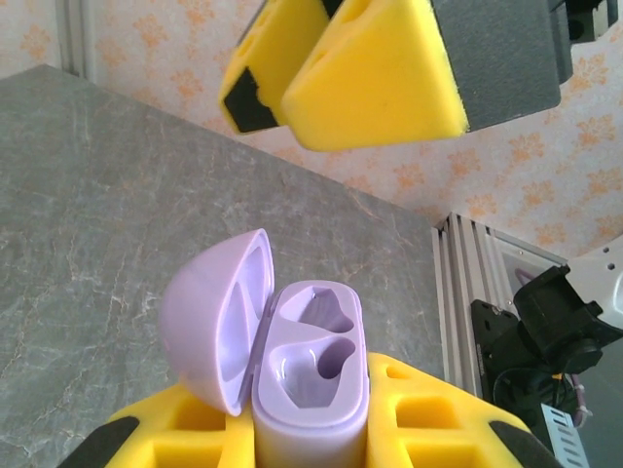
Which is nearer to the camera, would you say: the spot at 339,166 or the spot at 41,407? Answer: spot at 41,407
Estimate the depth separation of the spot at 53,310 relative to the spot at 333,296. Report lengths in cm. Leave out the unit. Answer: 25.4
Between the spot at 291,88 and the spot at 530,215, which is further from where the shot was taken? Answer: spot at 530,215
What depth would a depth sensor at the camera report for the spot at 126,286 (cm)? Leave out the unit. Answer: 38.6
